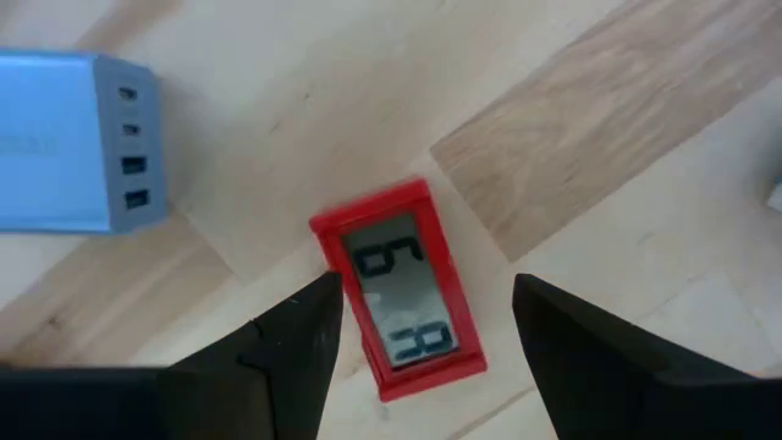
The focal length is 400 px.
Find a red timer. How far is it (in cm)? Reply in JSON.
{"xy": [403, 297], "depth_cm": 11.8}
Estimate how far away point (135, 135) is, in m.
0.10
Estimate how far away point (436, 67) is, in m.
0.11
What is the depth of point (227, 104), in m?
0.12
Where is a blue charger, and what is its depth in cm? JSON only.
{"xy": [67, 144], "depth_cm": 9.2}
